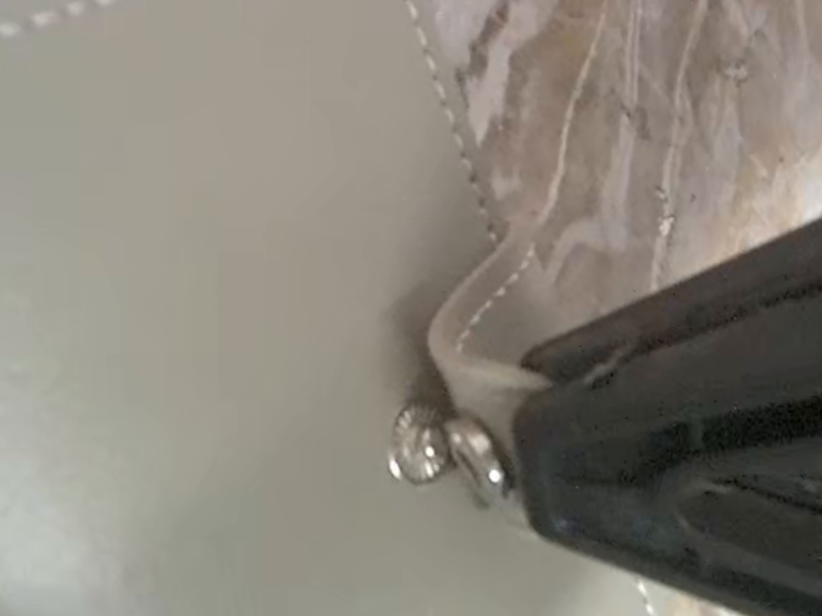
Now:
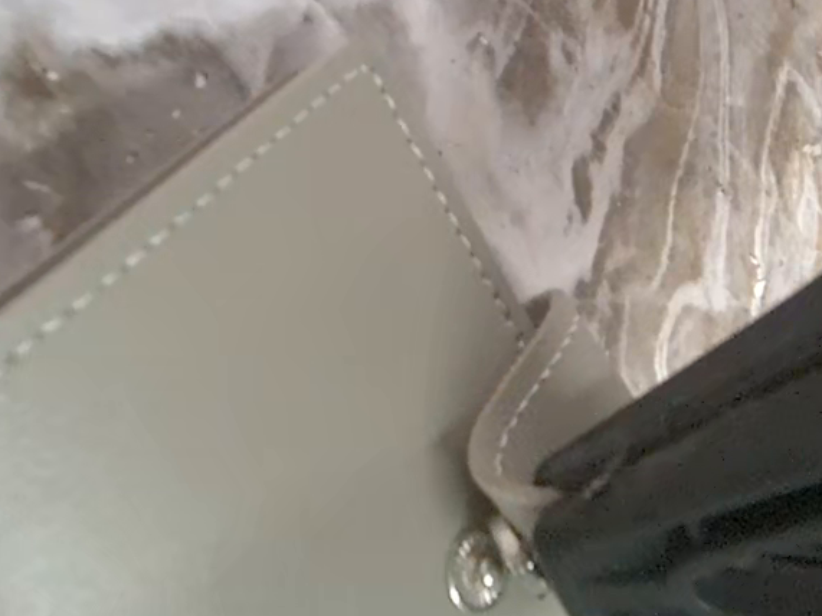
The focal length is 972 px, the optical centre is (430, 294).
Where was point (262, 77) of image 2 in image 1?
out of view
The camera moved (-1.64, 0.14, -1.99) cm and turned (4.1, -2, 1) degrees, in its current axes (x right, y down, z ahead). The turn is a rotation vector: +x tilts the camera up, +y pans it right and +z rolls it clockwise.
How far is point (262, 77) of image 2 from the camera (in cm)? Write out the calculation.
In image 1: out of view, so can't triangulate
Depth by eye: about 12.1 cm
